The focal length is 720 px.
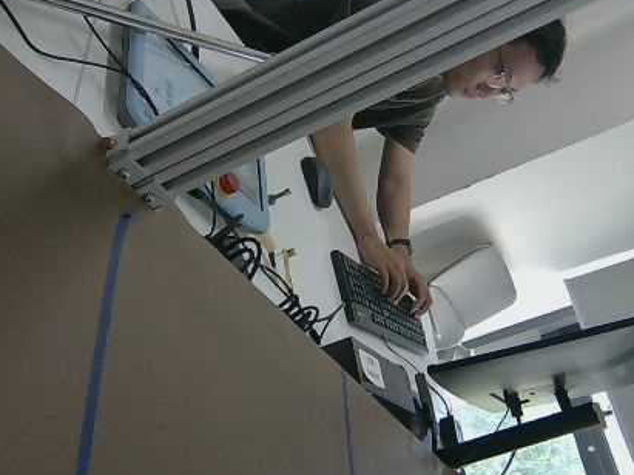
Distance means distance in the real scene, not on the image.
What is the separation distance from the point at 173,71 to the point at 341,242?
1.869 feet

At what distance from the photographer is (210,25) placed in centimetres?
120.6

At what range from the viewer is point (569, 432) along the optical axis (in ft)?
4.063

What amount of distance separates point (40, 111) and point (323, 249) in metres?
0.808

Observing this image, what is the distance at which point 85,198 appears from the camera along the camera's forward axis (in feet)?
1.782

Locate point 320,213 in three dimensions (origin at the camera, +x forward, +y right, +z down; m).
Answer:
(1.359, 0.006, -0.045)

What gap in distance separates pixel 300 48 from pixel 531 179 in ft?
6.717

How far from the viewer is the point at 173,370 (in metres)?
0.562

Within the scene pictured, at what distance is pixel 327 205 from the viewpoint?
1390 mm

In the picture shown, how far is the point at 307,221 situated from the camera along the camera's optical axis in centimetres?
128.2

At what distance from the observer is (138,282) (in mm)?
563

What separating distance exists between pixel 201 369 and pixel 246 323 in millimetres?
110

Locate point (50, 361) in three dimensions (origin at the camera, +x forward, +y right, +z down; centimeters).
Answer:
(44.9, -16.7, 7.8)

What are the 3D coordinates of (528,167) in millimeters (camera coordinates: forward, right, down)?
(2389, 702, -233)

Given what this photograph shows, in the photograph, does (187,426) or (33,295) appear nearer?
(33,295)

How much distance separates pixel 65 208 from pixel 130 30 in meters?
0.441

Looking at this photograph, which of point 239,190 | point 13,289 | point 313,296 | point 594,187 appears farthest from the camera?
point 594,187

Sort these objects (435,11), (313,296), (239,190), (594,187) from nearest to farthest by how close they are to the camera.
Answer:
1. (435,11)
2. (239,190)
3. (313,296)
4. (594,187)

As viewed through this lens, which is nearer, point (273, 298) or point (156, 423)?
point (156, 423)

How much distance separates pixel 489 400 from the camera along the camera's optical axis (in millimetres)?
1296

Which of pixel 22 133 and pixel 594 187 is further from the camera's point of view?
pixel 594 187

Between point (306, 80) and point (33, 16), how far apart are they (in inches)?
15.09

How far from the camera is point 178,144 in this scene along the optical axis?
1.867 ft
